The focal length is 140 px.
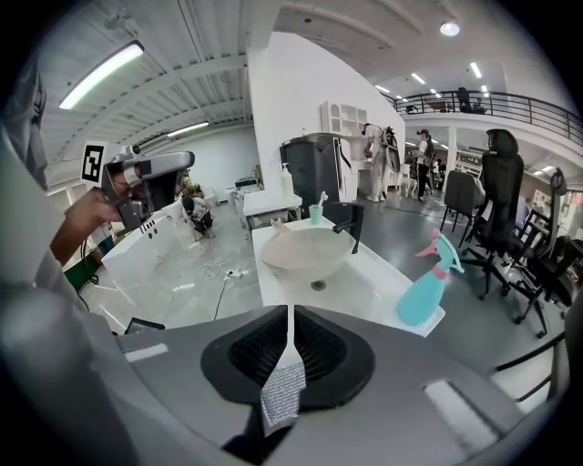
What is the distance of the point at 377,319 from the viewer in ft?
0.881

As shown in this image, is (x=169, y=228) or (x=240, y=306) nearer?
(x=240, y=306)

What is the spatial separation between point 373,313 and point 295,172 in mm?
1515

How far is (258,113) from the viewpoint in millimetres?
1293

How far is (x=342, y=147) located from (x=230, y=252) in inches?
80.23

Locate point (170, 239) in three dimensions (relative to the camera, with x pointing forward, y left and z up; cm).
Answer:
(241.2, 258.6, -6.5)

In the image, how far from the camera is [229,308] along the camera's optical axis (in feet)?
3.894

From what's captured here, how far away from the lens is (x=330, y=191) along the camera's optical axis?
145.6cm

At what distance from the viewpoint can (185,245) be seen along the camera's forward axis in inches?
91.82

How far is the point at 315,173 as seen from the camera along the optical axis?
132.5 cm

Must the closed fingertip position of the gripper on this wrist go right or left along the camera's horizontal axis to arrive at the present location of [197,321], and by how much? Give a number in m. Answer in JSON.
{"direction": "left", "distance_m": 0.888}

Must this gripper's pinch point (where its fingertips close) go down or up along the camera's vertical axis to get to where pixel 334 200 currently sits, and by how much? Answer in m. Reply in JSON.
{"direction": "up", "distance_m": 0.471}

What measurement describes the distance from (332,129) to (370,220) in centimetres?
186.6

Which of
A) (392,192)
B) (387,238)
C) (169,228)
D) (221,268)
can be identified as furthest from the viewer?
(392,192)

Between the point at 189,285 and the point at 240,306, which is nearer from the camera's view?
the point at 240,306

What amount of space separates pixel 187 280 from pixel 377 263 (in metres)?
2.044

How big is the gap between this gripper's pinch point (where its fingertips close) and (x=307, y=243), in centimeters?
46.9

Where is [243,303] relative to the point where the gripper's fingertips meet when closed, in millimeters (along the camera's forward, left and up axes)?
(1125, 456, -600)

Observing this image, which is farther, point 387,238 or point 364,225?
point 364,225

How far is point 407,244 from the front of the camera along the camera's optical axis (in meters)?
1.287

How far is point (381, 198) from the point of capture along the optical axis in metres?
2.487

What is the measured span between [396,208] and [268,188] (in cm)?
228.8

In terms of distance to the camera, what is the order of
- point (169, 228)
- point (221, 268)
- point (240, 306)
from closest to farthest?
point (240, 306)
point (221, 268)
point (169, 228)

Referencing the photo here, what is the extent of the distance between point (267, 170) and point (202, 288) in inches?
65.10

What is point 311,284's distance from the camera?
40.0 centimetres

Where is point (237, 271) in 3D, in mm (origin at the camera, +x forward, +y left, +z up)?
(1625, 669, -435)

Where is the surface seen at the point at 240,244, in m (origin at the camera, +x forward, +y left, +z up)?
(2.164, 0.830, -0.124)
